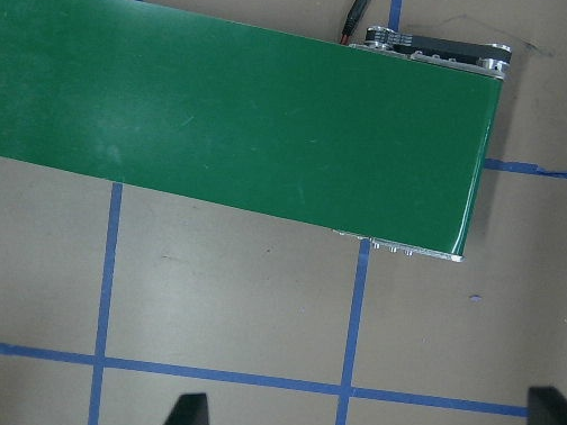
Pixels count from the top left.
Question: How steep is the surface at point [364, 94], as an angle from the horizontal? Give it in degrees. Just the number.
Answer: 1

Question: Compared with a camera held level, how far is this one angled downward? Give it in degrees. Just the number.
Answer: 83

